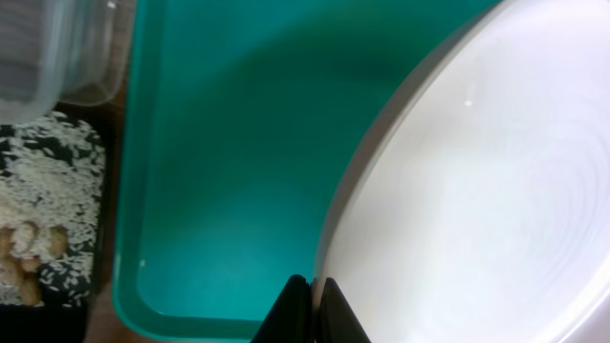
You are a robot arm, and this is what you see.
Q: whats closer to the camera pixel <290, 270> or pixel <87, 45>
A: Between pixel <290, 270> and pixel <87, 45>, the one closer to the camera is pixel <87, 45>.
Q: How far into the scene is pixel <42, 157>, counting from the camera?
A: Pixel <42, 157> is at a depth of 242 millimetres.
Q: Report the depth value at pixel <114, 128>.
A: The depth at pixel <114, 128> is 247 millimetres.
Q: Given pixel <19, 101> and pixel <168, 267>, return the one closer to the camera.
A: Of pixel <19, 101> and pixel <168, 267>, the camera is closer to pixel <19, 101>.
Q: So how far away from us is pixel <303, 95> in this picture?
A: The estimated depth of pixel <303, 95> from the camera is 264 millimetres.
Q: Please give distance of pixel <42, 157> from pixel <114, 128>.
A: The distance from pixel <42, 157> to pixel <114, 128> is 52 millimetres.
Q: Distance of pixel <19, 101> relative to pixel <290, 270>?
A: Measured point to point, pixel <290, 270> and pixel <19, 101> are 232 millimetres apart.
